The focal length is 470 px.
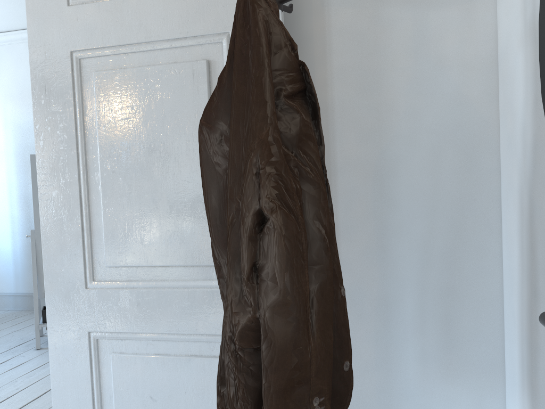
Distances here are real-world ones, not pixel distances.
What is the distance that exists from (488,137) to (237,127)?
25.3 inches

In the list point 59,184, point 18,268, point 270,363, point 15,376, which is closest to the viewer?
point 270,363

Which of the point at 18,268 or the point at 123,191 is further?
the point at 18,268

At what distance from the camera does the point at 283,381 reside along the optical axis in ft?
2.20

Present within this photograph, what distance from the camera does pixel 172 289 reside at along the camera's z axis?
117cm

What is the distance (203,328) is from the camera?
1154 millimetres

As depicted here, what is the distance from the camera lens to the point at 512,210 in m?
0.99

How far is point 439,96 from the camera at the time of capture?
1.09 meters

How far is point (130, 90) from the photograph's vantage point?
116 cm

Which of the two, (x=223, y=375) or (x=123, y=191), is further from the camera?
(x=123, y=191)

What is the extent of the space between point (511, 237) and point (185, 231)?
0.74 meters

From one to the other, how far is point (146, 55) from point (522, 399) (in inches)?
44.9

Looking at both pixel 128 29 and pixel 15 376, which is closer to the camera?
pixel 128 29

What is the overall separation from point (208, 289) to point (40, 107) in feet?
2.11

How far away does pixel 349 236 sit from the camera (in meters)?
1.15

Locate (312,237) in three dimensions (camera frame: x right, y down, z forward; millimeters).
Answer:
(62, 38, 733)

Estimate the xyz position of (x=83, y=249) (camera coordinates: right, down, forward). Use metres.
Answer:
(-0.49, 0.09, 1.22)

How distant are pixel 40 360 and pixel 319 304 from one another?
324 cm

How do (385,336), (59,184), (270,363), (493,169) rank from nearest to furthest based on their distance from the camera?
(270,363), (493,169), (385,336), (59,184)

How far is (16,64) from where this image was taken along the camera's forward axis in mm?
4790

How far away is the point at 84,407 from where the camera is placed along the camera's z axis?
1.24m

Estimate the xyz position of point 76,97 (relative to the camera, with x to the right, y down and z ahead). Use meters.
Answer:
(-0.50, -0.29, 1.20)

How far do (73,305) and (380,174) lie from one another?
0.85 m
